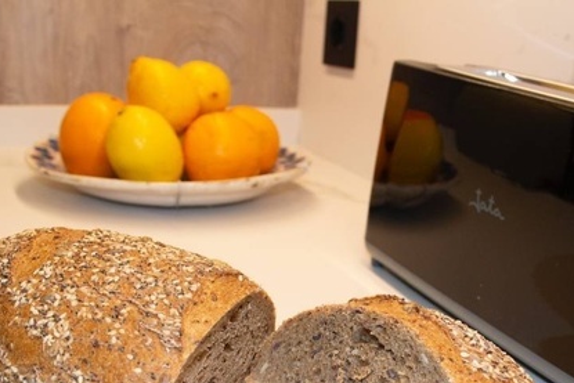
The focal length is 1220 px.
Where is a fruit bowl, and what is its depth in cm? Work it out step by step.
Location: (166, 192)
Edges: (31, 167), (302, 173)
Size in pixels = √((302 − 31)² + (173 − 167)²) = 271 px
Physical size ≈ 24.7 cm
Depth = focal length × physical size / size in pixels = 1220 × 24.7 / 271 = 111.2 cm
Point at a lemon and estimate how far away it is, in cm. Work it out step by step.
Location: (144, 145)
Edges: (115, 116), (174, 180)
Size in pixels = √((174 − 115)² + (180 − 116)²) = 87 px
Physical size ≈ 7.7 cm
Depth = focal length × physical size / size in pixels = 1220 × 7.7 / 87 = 108.0 cm
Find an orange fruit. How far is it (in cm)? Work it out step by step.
Location: (87, 133)
Edges: (80, 174), (96, 91)
Size in pixels = √((96 − 80)² + (174 − 91)²) = 85 px
Physical size ≈ 7.6 cm
Depth = focal length × physical size / size in pixels = 1220 × 7.6 / 85 = 109.1 cm
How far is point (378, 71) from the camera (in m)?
1.263
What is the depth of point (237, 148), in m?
1.114
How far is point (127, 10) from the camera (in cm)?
129.4
